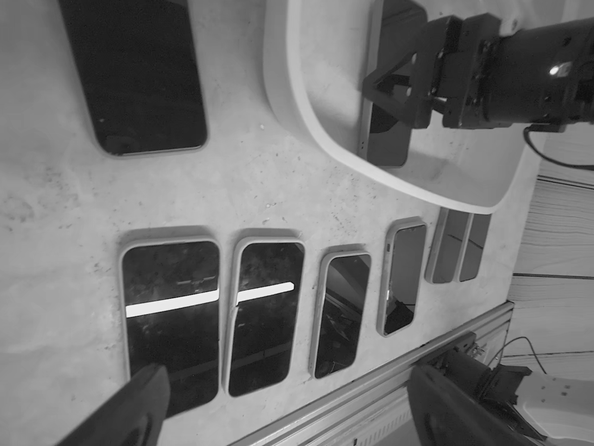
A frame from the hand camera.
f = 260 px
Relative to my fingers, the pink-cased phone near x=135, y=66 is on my left.
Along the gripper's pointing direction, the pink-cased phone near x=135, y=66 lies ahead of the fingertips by 12.6 cm.
